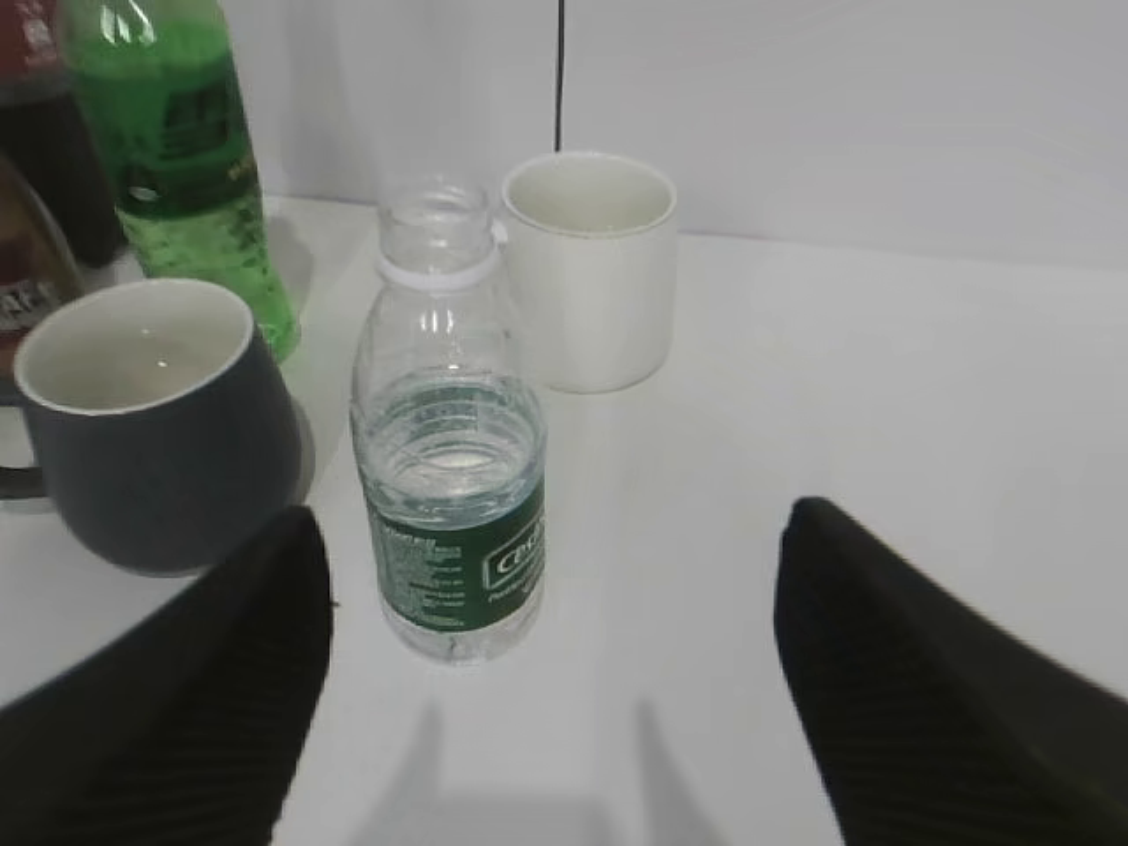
[request] teleop here, will the cestbon at pixel 452,462 fit between the pads at 11 cm open? Answer yes or no.
[reply] yes
